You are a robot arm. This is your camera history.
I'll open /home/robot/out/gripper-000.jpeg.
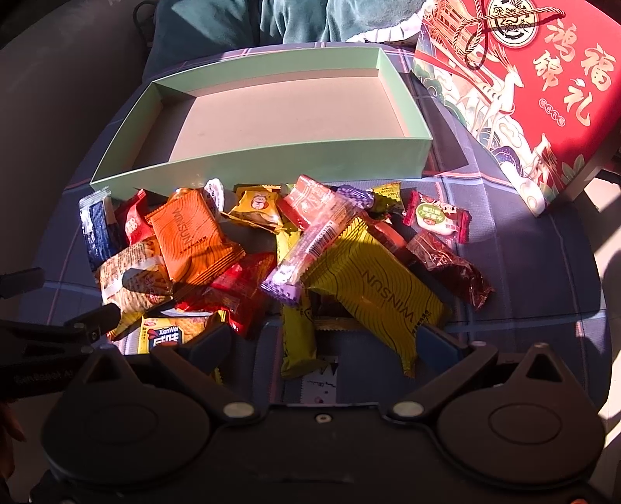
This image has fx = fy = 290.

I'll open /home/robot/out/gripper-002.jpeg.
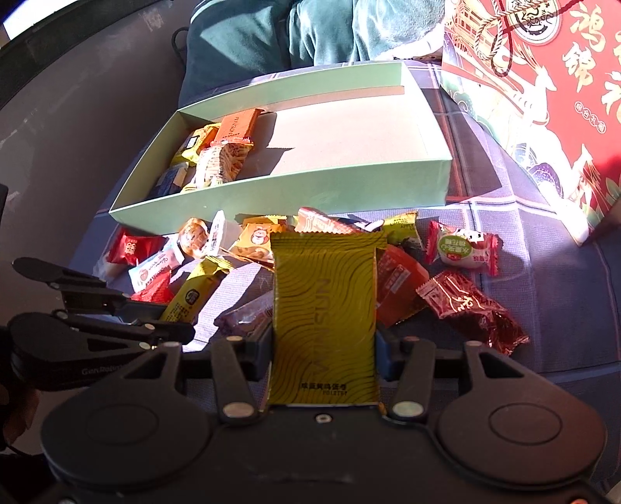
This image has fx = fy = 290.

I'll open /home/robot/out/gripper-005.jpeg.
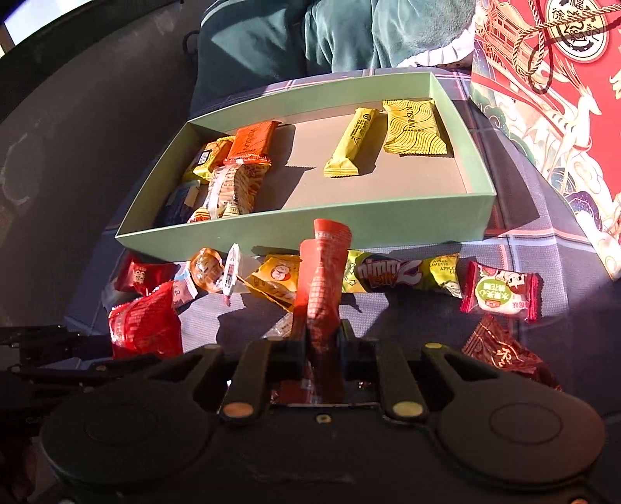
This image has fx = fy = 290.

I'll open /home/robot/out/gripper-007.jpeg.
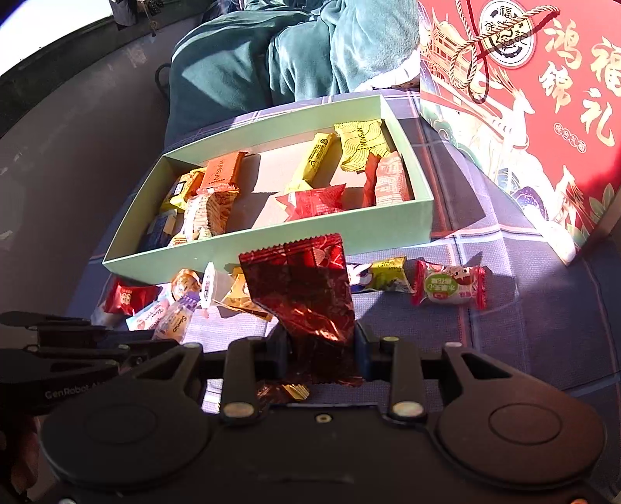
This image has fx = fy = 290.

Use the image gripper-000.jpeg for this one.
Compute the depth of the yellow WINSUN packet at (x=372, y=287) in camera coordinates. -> Roughly 204 millimetres.
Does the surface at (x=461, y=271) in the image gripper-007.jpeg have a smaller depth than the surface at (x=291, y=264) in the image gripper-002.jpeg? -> Nope.
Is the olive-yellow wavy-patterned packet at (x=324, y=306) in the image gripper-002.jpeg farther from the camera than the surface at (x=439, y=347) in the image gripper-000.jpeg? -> Yep.
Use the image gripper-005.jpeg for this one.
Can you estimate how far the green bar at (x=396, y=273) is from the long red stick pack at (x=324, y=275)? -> Roughly 93 millimetres.
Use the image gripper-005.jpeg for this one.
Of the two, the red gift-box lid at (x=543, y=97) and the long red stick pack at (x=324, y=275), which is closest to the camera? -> The long red stick pack.
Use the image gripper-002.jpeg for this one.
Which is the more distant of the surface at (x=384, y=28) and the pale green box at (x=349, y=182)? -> The surface at (x=384, y=28).
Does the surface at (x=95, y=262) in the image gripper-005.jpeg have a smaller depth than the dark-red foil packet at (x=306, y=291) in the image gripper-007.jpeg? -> Nope.
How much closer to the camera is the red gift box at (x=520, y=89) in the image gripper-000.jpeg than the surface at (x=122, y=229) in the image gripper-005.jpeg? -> 55 millimetres.
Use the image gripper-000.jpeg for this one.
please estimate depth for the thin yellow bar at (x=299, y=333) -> Roughly 208 millimetres.
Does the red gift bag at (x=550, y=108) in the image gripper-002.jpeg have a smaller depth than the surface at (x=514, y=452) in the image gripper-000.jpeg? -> Nope.
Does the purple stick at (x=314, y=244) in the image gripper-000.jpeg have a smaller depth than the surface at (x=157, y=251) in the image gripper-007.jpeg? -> Yep.
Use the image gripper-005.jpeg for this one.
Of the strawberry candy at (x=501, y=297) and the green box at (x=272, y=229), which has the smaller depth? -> The strawberry candy.
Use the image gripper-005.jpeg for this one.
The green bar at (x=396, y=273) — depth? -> Roughly 207 millimetres.
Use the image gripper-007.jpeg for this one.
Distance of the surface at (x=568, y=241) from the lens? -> Roughly 207 millimetres.
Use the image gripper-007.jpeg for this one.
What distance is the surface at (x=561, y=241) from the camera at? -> Roughly 217 millimetres.
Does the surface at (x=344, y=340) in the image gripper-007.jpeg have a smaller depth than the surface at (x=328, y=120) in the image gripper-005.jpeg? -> Yep.
